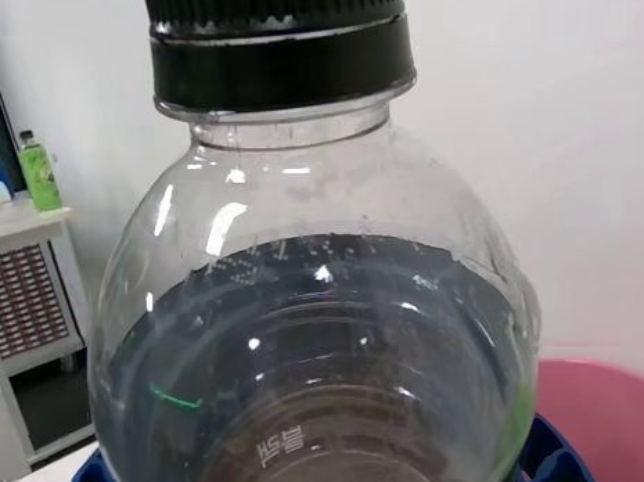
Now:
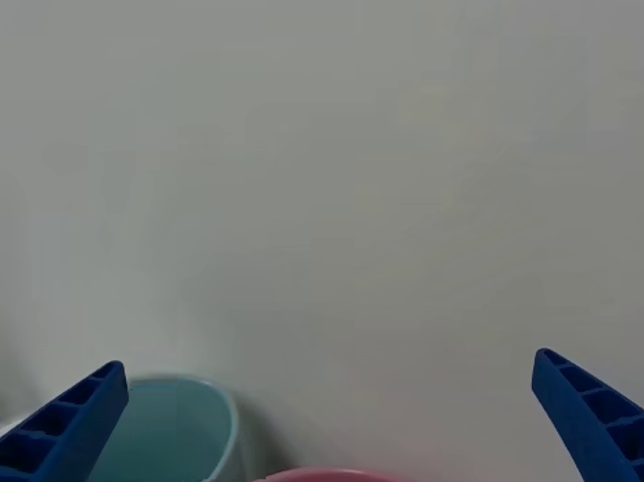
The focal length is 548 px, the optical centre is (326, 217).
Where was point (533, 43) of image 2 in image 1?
out of view
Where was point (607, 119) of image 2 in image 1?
out of view
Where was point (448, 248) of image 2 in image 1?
[639, 185]
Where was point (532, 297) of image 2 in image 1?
out of view
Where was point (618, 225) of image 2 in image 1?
out of view
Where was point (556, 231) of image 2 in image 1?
out of view
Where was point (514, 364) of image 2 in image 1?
out of view
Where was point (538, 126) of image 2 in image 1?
out of view
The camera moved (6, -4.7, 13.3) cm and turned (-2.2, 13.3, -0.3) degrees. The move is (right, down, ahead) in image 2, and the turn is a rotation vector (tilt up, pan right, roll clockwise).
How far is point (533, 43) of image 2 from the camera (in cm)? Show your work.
Same point in image 1: out of view, so can't triangulate
Depth ≈ 19.0 cm
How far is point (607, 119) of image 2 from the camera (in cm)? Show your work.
Same point in image 1: out of view, so can't triangulate
Depth ≈ 18.2 cm
